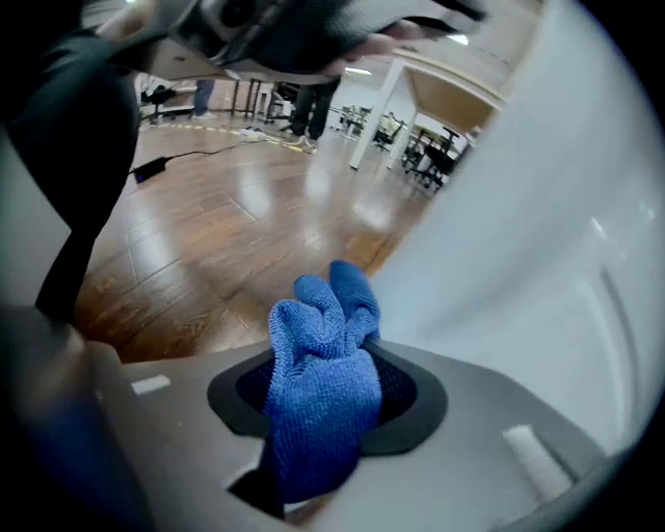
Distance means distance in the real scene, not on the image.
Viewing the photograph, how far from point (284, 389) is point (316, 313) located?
0.138 ft

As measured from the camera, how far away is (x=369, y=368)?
70mm

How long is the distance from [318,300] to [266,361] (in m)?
0.043

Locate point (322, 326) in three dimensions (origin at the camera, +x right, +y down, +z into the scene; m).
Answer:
(-0.004, 0.034, 0.079)

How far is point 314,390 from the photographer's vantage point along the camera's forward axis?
60 mm

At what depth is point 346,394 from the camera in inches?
2.36

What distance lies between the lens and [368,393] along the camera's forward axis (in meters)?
0.061

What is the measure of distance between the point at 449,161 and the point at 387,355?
237.6cm

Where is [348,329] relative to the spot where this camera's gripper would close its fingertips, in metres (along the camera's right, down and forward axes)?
(0.017, -0.015, -0.022)

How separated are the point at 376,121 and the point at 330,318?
3.388 feet

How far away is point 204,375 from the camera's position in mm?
49

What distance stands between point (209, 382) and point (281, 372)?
0.033 m

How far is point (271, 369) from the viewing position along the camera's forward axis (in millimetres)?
68

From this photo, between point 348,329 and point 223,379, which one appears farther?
point 348,329

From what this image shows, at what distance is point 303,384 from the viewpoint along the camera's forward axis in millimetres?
62

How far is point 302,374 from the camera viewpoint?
6.6 centimetres

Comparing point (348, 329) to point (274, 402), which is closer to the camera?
point (274, 402)

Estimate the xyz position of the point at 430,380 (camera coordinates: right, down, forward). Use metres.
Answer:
(0.041, 0.049, 0.049)

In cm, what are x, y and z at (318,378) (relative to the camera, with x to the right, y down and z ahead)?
(-0.6, 5.4, 6.3)

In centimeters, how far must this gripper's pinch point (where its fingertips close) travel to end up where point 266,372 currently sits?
4.8

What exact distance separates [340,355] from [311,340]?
1.7cm

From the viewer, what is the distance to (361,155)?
2.773 feet
